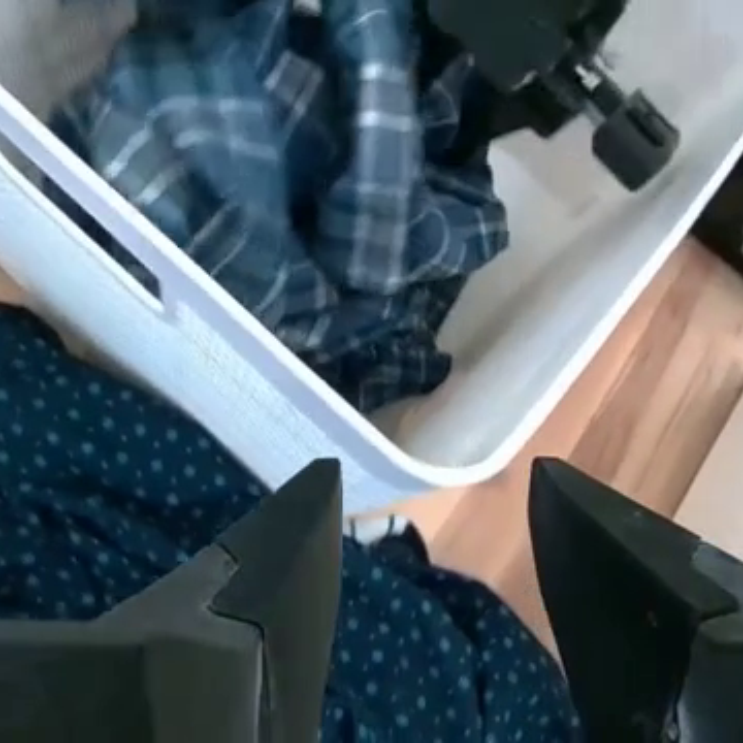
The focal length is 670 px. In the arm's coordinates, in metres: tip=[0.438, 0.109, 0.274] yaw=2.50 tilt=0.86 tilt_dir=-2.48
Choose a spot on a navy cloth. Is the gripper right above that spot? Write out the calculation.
Navy cloth: pixel (95, 488)
Where the gripper would land: (234, 635)
Offset right in the picture: about -0.073 m
Offset up in the picture: about 0.056 m
Picture right, in the arm's axes = (cos(yaw), sin(yaw)) = (cos(2.50), sin(2.50)) = (-0.801, 0.598)
Picture up, in the arm's axes = (-sin(yaw), cos(yaw)) = (-0.598, -0.801)
Move = offset right * picture right + offset up * picture up = -0.073 * (-0.801, 0.598) + 0.056 * (-0.598, -0.801) = (0.025, -0.089) m
Goal = tip + move = (0.438, 0.109) + (0.025, -0.089) = (0.463, 0.020) m
Distance to move = sqrt(0.025^2 + (-0.089)^2) = 0.092 m
Lined up (within 0.02 m)? 0.092 >= 0.02, so no
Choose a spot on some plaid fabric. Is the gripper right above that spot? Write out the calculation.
Plaid fabric: pixel (256, 122)
Where the gripper would land: (234, 635)
Offset right in the picture: about -0.028 m (measured parallel to the ground, though from here the point appears right of the landing spot)
Offset up in the picture: about 0.161 m
Picture right, in the arm's axes = (cos(yaw), sin(yaw)) = (cos(2.50), sin(2.50)) = (-0.801, 0.598)
Picture up, in the arm's axes = (-sin(yaw), cos(yaw)) = (-0.598, -0.801)
Move = offset right * picture right + offset up * picture up = -0.028 * (-0.801, 0.598) + 0.161 * (-0.598, -0.801) = (-0.074, -0.146) m
Goal = tip + move = (0.438, 0.109) + (-0.074, -0.146) = (0.364, -0.037) m
Distance to move = sqrt((-0.074)^2 + (-0.146)^2) = 0.164 m
Lined up (within 0.02 m)? 0.164 >= 0.02, so no
